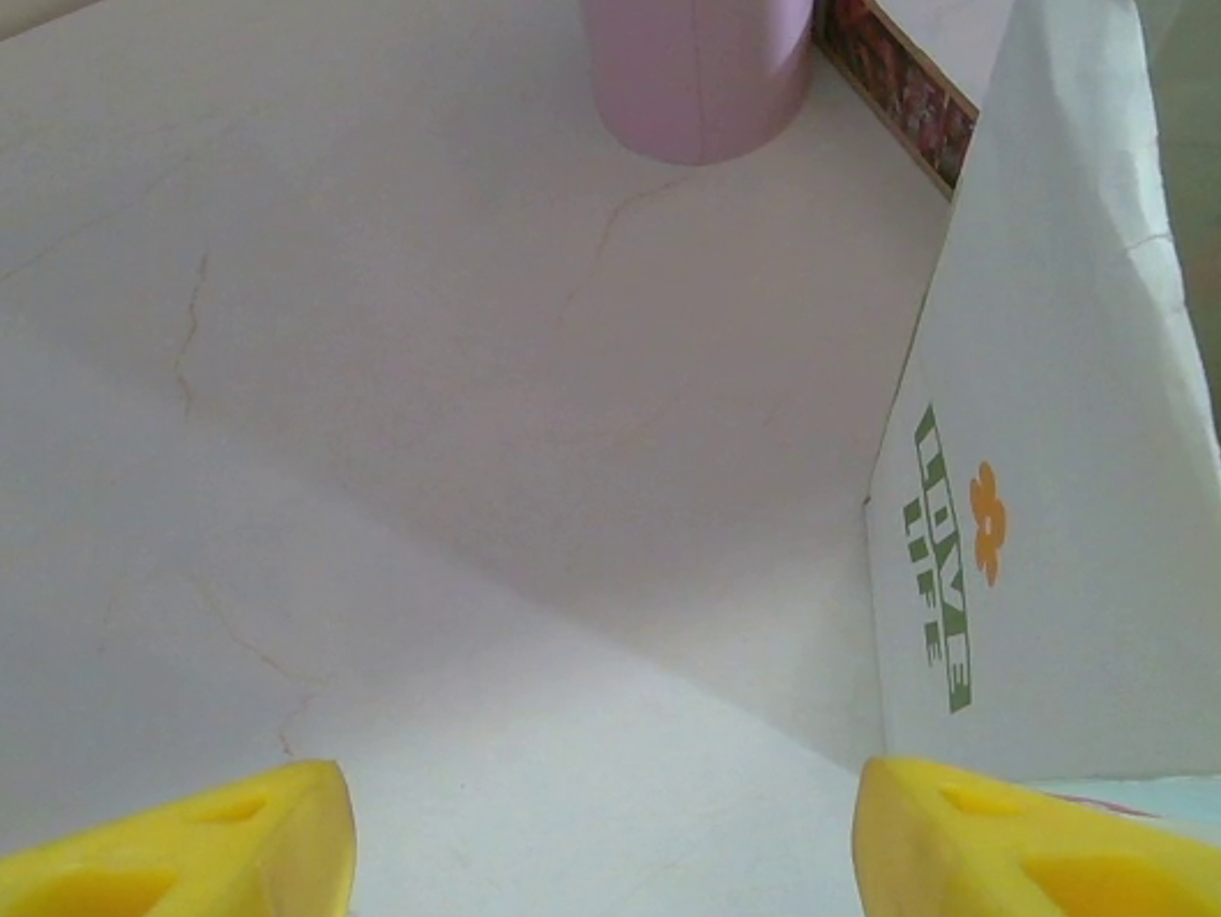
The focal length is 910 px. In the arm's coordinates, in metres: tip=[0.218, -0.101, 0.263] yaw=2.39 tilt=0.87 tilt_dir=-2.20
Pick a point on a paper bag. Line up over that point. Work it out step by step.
Paper bag: at (1079, 618)
Spot straight below the gripper: (700, 851)
Offset right in the picture ≈ 0.073 m
Offset up in the picture ≈ 0.031 m
Picture right, in the arm's axes = (cos(yaw), sin(yaw)) = (cos(2.39), sin(2.39)) = (-0.731, 0.683)
Picture up, in the arm's axes = (-sin(yaw), cos(yaw)) = (-0.683, -0.731)
Move = offset right × picture right + offset up × picture up = 0.073 × (-0.731, 0.683) + 0.031 × (-0.683, -0.731) = (-0.075, 0.027) m
Target = tip + move = (0.218, -0.101) + (-0.075, 0.027) = (0.143, -0.074) m
Length of the move = √((-0.075)² + 0.027²) = 0.080 m
Lined up to begin with (within 0.02 m)? 0.080 ≥ 0.02, so no
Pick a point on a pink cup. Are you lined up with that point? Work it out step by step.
Pink cup: at (694, 3)
Spot straight below the gripper: (700, 851)
Offset right in the picture ≈ 0.019 m
Offset up in the picture ≈ 0.298 m
Picture right, in the arm's axes = (cos(yaw), sin(yaw)) = (cos(2.39), sin(2.39)) = (-0.731, 0.683)
Picture up, in the arm's axes = (-sin(yaw), cos(yaw)) = (-0.683, -0.731)
Move = offset right × picture right + offset up × picture up = 0.019 × (-0.731, 0.683) + 0.298 × (-0.683, -0.731) = (-0.217, -0.205) m
Target = tip + move = (0.218, -0.101) + (-0.217, -0.205) = (0.001, -0.306) m
Length of the move = √((-0.217)² + (-0.205)²) = 0.299 m
Lined up (within 0.02 m)? 0.299 ≥ 0.02, so no
